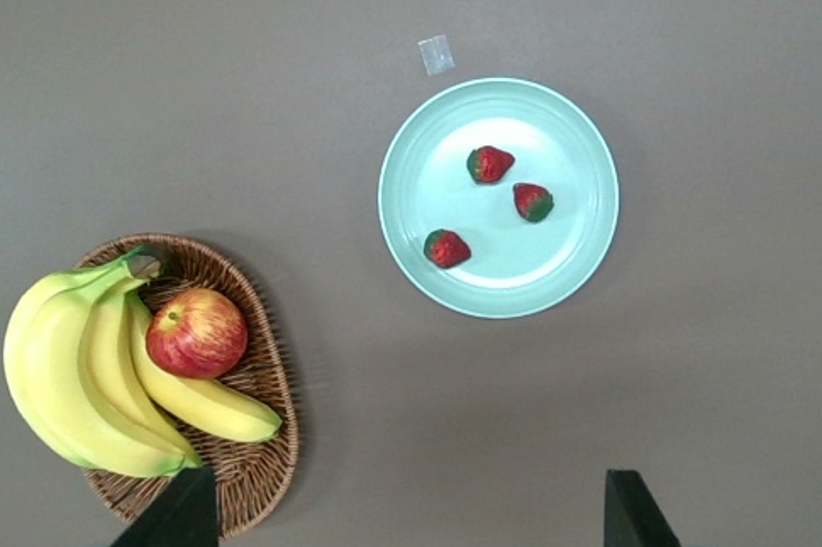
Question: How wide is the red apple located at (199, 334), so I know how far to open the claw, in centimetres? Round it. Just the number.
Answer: 7

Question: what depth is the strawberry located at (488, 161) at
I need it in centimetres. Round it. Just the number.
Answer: 53

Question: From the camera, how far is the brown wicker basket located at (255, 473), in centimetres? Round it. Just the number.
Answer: 59

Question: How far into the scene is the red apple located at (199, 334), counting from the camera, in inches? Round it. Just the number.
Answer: 20

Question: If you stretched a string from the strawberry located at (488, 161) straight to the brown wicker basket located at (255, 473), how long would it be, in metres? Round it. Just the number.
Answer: 0.35

